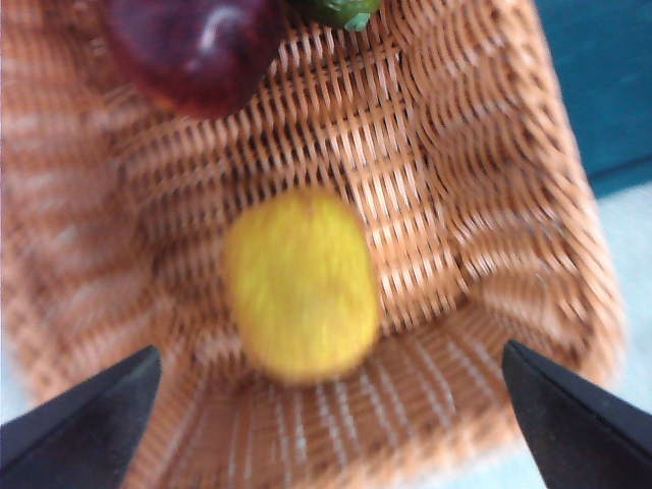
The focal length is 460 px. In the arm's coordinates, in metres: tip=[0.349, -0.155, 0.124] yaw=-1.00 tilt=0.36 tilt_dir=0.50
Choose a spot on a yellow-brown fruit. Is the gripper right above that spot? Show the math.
Yellow-brown fruit: at (301, 284)
Spot straight below the gripper: (333, 326)
Gap right in the picture ≈ -0.011 m
Gap up in the picture ≈ 0.016 m
Picture right, in the arm's axes = (cos(yaw), sin(yaw)) = (cos(-1.00), sin(-1.00)) = (0.540, -0.841)
Picture up, in the arm's axes = (-sin(yaw), cos(yaw)) = (0.841, 0.540)
Move = gap right · picture right + gap up · picture up = -0.011 · (0.540, -0.841) + 0.016 · (0.841, 0.540) = (0.008, 0.018) m
Goal = tip + move = (0.349, -0.155) + (0.008, 0.018) = (0.357, -0.137) m
Distance to move = √(0.008² + 0.018²) = 0.01970 m
Lined up (within 0.02 m)? 0.01970 < 0.02, so yes
